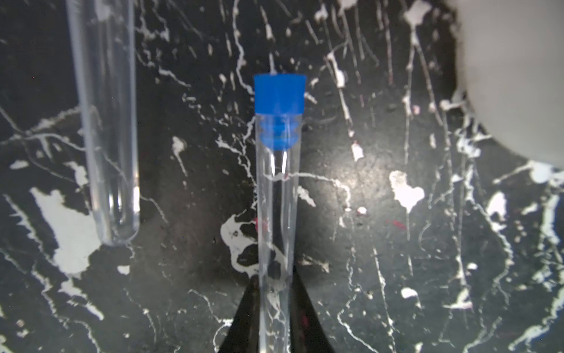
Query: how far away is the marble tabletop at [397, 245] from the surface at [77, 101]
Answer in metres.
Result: 0.130 m
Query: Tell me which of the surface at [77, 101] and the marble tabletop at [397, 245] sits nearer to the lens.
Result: the surface at [77, 101]
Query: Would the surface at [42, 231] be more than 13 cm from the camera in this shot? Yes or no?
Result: no
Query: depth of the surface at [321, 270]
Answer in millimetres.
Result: 89 mm
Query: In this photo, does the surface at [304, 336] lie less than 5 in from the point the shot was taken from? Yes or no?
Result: yes
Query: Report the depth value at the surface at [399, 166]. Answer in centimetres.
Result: 7.5 cm
